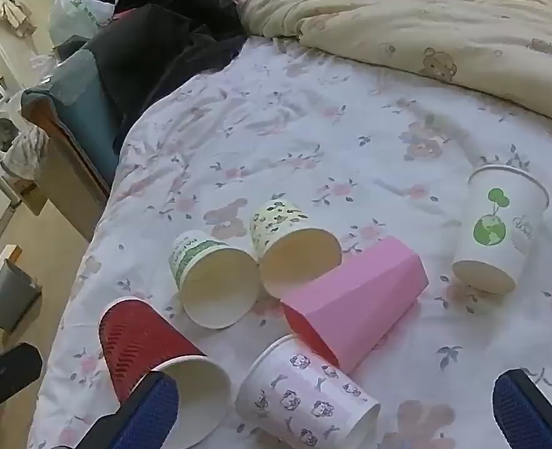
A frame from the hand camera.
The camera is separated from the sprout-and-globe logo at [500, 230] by 23.6 cm.
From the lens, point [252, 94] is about 63.4 cm away.
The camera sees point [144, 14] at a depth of 85.6 cm.
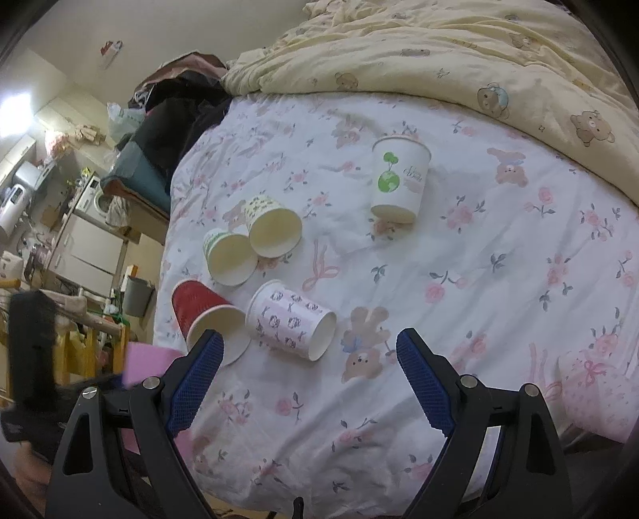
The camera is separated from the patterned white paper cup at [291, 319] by 21.8 cm.
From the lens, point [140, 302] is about 136.3 cm away.
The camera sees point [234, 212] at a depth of 42.5 cm.
